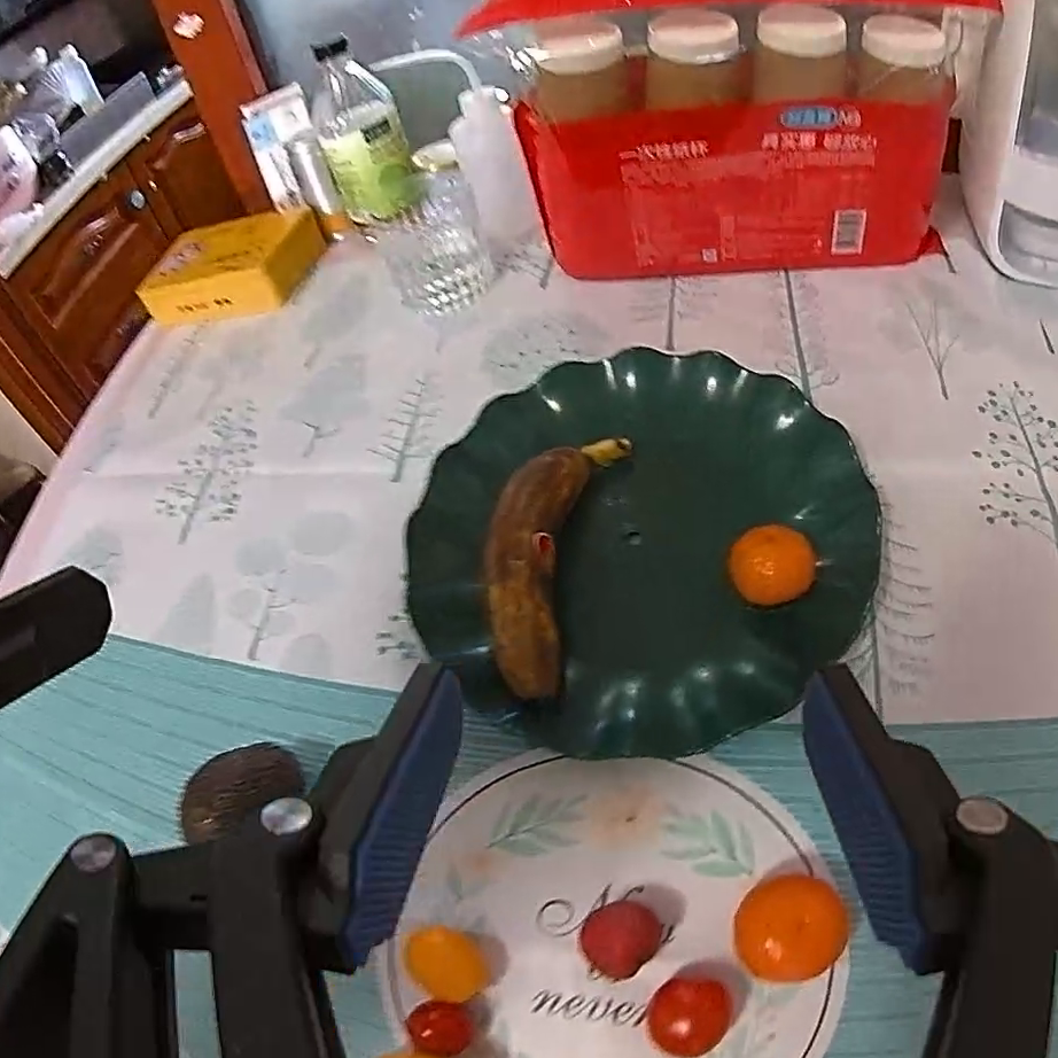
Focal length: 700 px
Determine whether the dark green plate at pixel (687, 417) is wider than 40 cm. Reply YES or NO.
NO
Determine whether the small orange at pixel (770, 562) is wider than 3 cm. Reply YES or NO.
YES
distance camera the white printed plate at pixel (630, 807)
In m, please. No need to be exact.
0.29 m
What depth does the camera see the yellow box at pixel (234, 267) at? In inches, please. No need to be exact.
21 in
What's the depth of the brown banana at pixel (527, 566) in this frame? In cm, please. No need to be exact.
33 cm
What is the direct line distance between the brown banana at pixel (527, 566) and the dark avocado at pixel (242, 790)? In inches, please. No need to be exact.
7 in
